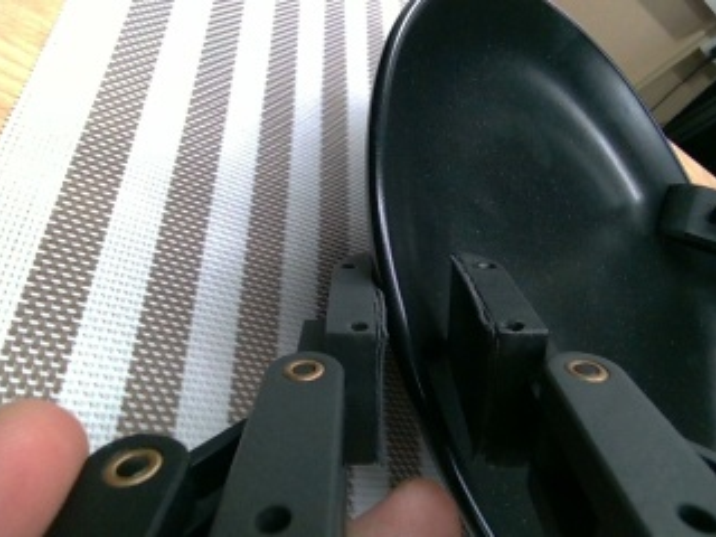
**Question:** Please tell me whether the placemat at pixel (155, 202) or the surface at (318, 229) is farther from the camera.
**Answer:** the surface at (318, 229)

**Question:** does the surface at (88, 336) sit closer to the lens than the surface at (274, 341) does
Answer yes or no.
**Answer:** yes

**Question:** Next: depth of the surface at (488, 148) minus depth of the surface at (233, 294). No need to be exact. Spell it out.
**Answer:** six centimetres

